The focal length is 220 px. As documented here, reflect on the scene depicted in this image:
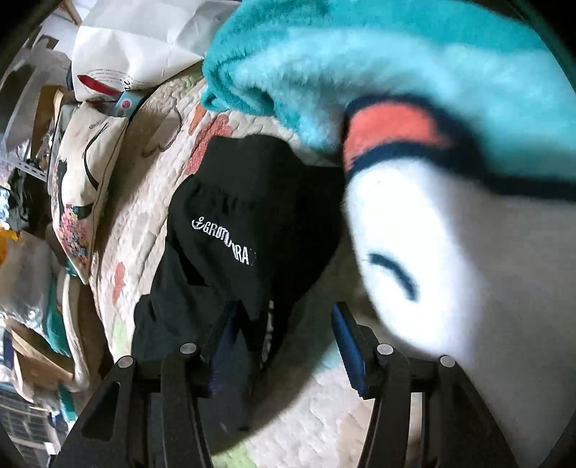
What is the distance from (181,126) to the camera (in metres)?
0.334

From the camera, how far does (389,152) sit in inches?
3.14

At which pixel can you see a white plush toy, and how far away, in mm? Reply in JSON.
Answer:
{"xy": [450, 269], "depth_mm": 66}

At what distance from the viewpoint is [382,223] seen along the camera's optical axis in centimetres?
9.2

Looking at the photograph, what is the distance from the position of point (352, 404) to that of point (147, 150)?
1.666 feet

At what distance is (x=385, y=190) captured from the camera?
0.285 ft

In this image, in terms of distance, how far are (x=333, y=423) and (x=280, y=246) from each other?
0.130 m

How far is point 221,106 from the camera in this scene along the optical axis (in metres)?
0.245

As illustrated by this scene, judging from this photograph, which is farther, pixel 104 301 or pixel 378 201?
pixel 104 301

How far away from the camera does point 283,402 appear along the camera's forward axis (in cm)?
14.2

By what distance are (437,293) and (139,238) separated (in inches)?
15.86

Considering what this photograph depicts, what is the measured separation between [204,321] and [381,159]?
0.150m

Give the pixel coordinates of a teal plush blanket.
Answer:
(378, 64)

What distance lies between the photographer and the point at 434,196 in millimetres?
67

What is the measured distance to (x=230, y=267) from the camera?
12.9 cm

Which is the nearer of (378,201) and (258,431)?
(378,201)

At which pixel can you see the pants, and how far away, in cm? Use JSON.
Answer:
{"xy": [244, 223], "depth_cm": 12.3}

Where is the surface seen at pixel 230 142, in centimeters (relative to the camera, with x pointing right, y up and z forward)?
(-4.0, 7.6, 14.6)

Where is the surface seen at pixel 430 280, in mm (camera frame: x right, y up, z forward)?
(58, -13, 74)

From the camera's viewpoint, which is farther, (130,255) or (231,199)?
(130,255)
